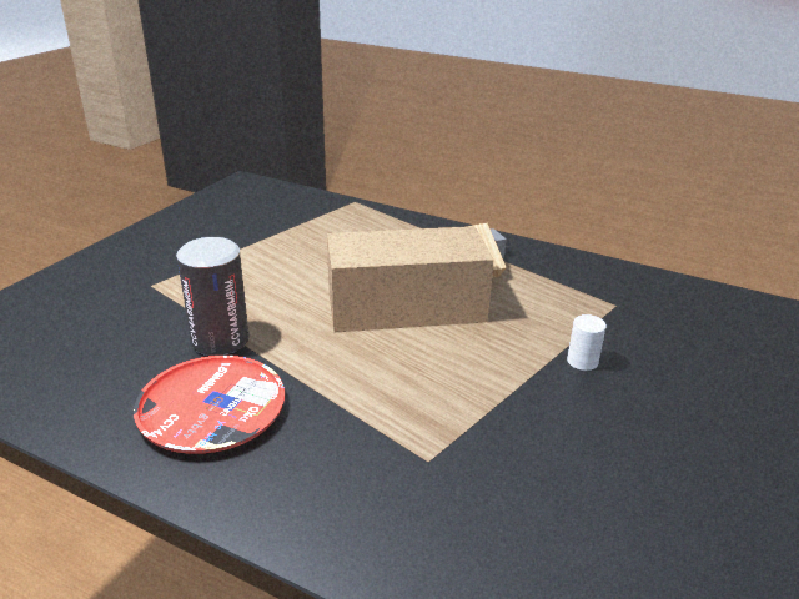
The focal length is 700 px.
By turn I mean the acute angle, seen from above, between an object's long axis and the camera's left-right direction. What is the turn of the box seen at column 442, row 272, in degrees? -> 9
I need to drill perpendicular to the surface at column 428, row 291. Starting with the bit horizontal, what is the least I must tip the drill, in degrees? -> 0
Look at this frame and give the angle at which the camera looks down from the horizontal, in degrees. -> 32
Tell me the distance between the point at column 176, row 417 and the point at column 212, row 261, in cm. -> 16.3
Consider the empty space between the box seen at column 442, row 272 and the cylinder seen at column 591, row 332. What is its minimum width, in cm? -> 10.9
